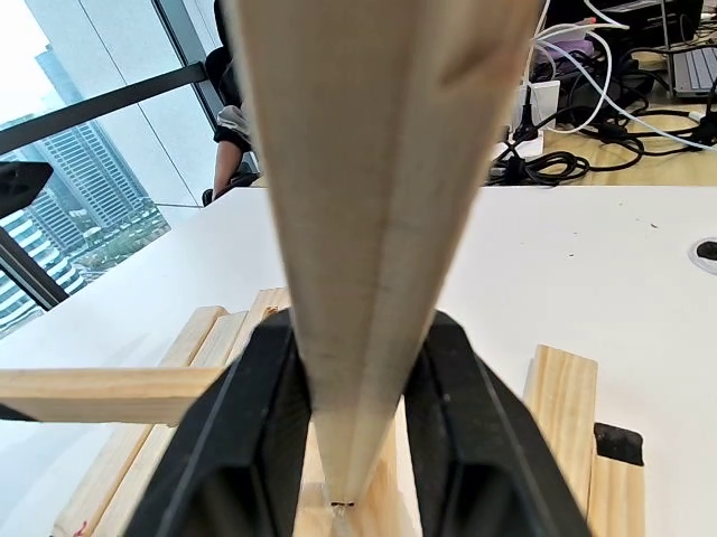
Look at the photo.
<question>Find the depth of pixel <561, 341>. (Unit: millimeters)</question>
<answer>Estimated at 238 mm.</answer>
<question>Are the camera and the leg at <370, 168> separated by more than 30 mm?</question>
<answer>Yes.</answer>
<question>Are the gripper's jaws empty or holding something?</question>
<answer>The jaws are holding a piece of wood.</answer>
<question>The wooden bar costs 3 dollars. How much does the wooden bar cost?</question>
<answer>The wooden bar costs 3 dollars.</answer>
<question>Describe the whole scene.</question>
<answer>A black gripper holds a pale wooden bar over a white table, with more wooden pieces lying around it. Behind the table are tangled cables and part of a laptop on a wooden surface. Tall buildings are visible through the windows on the left.</answer>
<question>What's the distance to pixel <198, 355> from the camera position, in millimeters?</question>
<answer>Somewhere near 283 mm.</answer>
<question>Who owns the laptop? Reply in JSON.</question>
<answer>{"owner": null, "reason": "The photo can't show who owns the laptop."}</answer>
